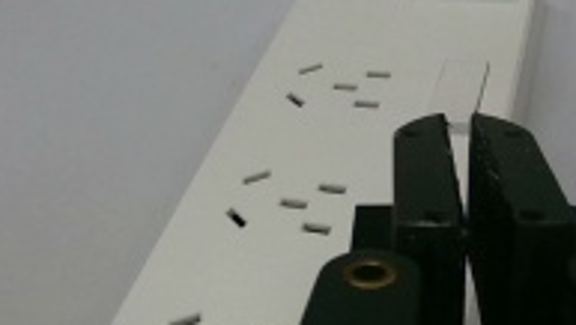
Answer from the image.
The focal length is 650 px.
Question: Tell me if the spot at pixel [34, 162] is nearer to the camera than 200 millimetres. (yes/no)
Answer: No

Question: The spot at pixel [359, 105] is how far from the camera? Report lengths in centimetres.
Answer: ~19.2 centimetres

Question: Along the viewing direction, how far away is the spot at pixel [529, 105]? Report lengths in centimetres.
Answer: ~20.3 centimetres

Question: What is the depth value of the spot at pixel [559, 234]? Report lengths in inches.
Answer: ~2.7 inches

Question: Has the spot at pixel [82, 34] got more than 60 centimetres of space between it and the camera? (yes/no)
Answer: No

